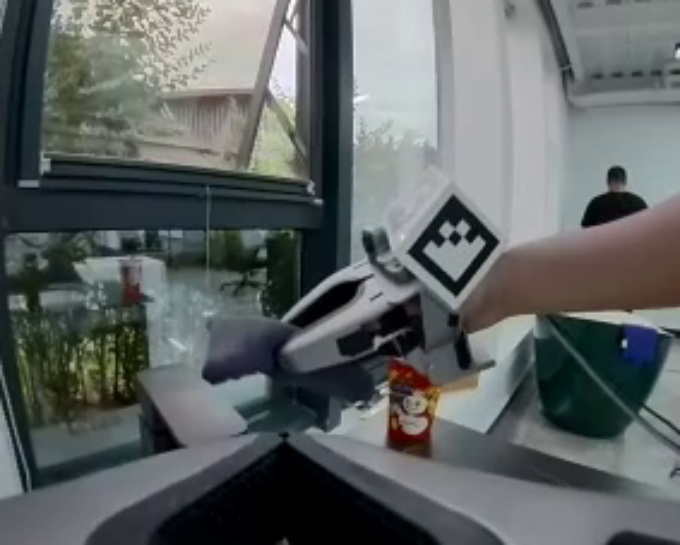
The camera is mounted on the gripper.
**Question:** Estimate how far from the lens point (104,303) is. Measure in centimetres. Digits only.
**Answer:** 69.4

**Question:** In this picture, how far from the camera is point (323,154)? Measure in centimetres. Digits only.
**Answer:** 93.0

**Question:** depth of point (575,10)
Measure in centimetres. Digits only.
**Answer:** 244.0

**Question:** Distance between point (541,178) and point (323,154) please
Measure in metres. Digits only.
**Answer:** 1.859

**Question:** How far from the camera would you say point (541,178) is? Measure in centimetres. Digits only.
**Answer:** 218.8

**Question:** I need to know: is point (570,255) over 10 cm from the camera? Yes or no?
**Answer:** Yes.

